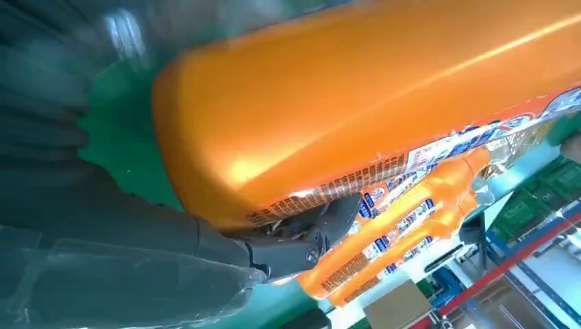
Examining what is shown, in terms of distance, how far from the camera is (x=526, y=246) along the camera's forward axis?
207.4 cm

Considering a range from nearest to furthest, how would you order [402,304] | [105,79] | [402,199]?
[105,79], [402,199], [402,304]

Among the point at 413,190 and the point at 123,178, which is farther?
the point at 413,190

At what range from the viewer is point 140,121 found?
0.167m

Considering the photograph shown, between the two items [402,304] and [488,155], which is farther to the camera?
[402,304]

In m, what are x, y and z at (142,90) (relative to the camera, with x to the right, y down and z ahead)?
(-0.079, -0.040, 0.155)

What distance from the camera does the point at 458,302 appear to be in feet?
6.731

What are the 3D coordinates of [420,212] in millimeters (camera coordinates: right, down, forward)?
(145, 51, 330)

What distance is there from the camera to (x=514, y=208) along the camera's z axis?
2.247m

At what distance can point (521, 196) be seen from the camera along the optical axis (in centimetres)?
227.9

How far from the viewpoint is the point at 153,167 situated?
0.639ft

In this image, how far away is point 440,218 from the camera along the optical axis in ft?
1.345

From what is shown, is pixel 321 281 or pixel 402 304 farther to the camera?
pixel 402 304

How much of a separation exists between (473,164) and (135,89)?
34.2cm

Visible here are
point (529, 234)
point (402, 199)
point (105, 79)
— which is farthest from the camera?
point (529, 234)

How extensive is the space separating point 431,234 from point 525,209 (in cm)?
240.5

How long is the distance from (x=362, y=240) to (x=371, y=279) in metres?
0.137

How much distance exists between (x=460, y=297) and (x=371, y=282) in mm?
2093

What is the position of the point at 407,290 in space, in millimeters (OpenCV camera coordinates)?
(420, 449, 1061)

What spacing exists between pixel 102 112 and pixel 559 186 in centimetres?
299.0

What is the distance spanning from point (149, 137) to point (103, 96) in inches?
1.40

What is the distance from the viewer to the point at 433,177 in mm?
320

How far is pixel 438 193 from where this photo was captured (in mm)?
323
